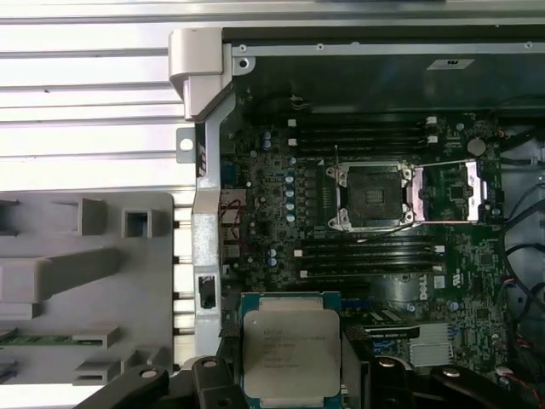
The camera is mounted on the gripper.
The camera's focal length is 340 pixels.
> Depth estimate for the open socket seen at column 372, row 197, please. [cm] Digits only.
36.4
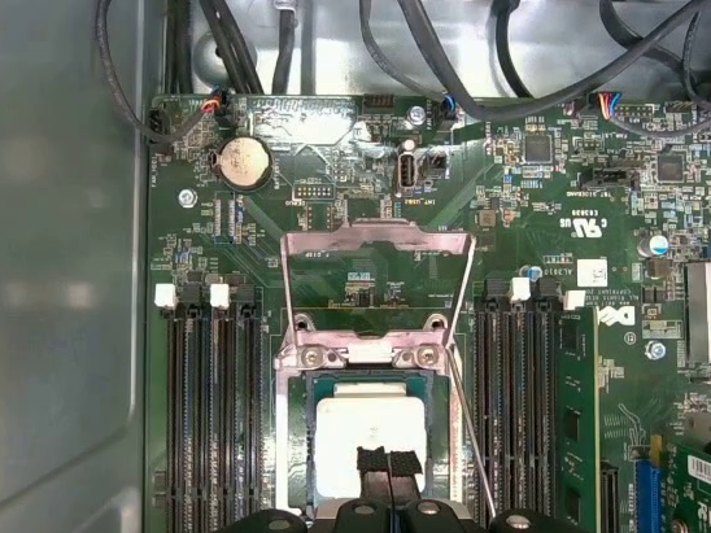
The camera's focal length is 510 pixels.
> Depth estimate for the point at column 542, row 205, please. [cm] Digits only.
21.7
